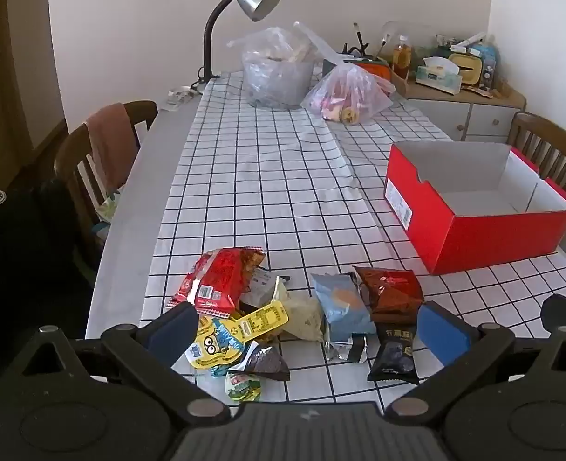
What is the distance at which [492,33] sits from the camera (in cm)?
119.4

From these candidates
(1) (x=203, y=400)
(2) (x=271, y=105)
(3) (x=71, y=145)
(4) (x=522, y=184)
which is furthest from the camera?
(2) (x=271, y=105)

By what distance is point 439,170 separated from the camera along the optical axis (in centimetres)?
58.5

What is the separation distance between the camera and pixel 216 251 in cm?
43.6

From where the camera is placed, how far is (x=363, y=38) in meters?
1.192

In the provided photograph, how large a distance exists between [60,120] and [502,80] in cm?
346.8

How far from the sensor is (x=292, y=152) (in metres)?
0.734

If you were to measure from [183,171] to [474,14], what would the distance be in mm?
1427

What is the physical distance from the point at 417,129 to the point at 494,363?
36.08 inches

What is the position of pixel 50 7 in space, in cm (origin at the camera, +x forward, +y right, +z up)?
(88.3, -89.6, 81.6)

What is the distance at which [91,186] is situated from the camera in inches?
35.10

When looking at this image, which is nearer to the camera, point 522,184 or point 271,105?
point 522,184

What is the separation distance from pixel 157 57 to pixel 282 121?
63.9 cm

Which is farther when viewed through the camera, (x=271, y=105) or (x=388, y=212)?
(x=271, y=105)

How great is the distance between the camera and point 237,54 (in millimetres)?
1172

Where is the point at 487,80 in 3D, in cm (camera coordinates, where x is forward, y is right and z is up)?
(117.4, 84.3, 62.3)

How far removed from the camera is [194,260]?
0.480 m

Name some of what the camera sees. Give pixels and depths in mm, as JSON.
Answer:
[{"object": "desk lamp", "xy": [247, 4], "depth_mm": 836}, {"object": "red bag", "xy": [219, 279], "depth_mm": 394}, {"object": "black packet", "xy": [394, 354], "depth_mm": 334}, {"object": "yellow cartoon packet", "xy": [219, 342], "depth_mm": 352}, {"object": "checked cloth", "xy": [266, 191], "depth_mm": 618}, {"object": "light blue packet", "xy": [343, 305], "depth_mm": 363}]
